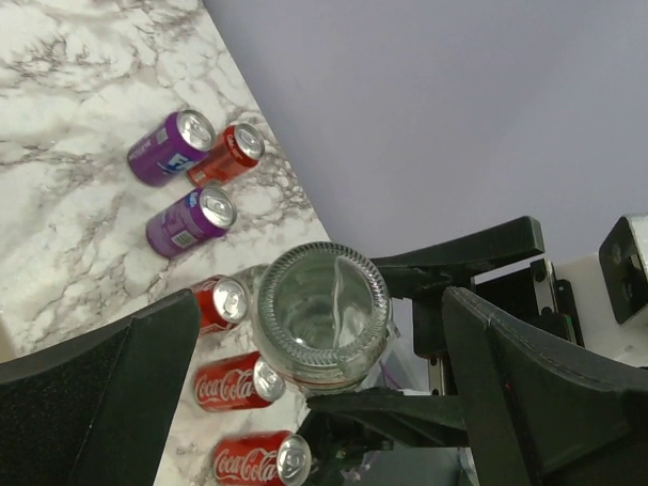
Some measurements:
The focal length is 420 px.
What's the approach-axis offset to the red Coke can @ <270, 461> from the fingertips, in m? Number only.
0.029
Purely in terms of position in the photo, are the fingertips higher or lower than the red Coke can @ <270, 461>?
higher
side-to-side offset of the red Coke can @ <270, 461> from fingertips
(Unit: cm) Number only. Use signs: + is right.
-6.9
